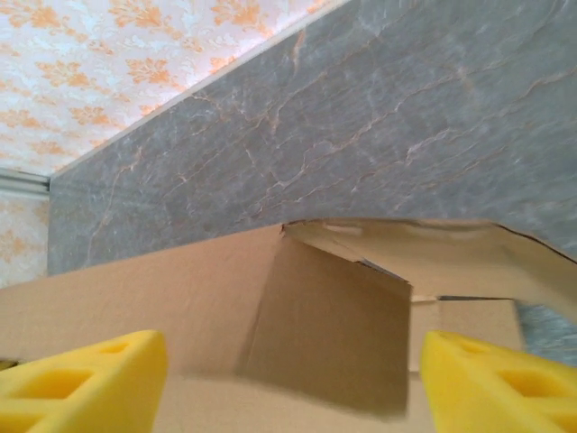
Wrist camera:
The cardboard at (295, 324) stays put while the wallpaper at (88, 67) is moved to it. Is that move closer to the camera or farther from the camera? closer
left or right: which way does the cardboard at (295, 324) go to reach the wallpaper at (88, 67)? left
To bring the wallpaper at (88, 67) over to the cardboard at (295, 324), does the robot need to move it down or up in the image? down
